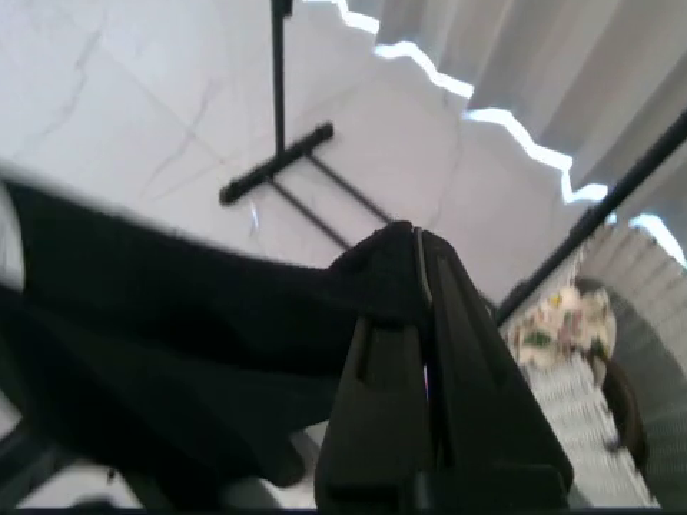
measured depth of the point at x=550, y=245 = 128 cm
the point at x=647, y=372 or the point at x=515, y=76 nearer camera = The point at x=647, y=372
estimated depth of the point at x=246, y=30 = 157 cm
